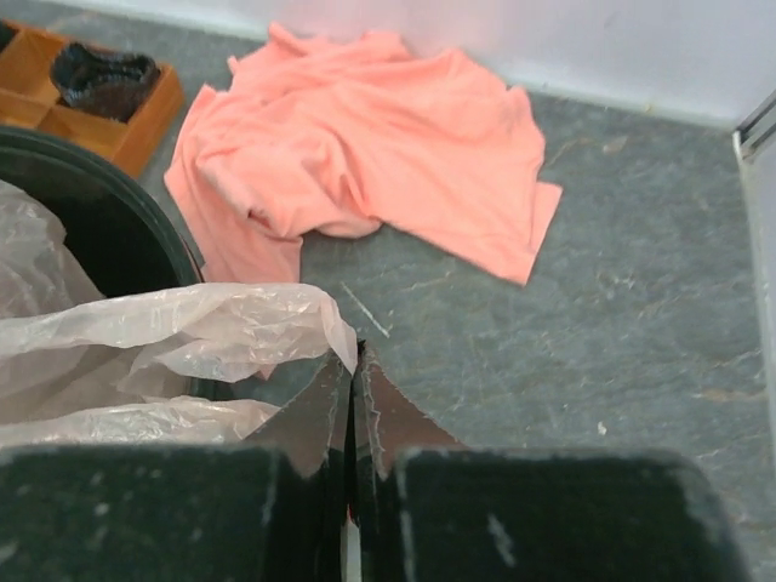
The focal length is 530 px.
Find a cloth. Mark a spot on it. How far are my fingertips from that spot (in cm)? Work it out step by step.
Where the fingertips would meet: pixel (353, 352), depth ≈ 15.0 cm
Cloth: pixel (359, 136), depth ≈ 54.3 cm
Forward = object depth - fingertip depth = 54.3 - 15.0 = 39.3 cm
Right of the fingertips ≈ 0.2 cm
Down from the fingertips ≈ -17.9 cm
Distance = sqrt(forward^2 + right^2 + down^2) = sqrt(39.3^2 + 0.2^2 + (-17.9)^2) = 43.2 cm
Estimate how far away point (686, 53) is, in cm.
55.5
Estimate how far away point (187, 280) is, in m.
0.20
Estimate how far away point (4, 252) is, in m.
0.21
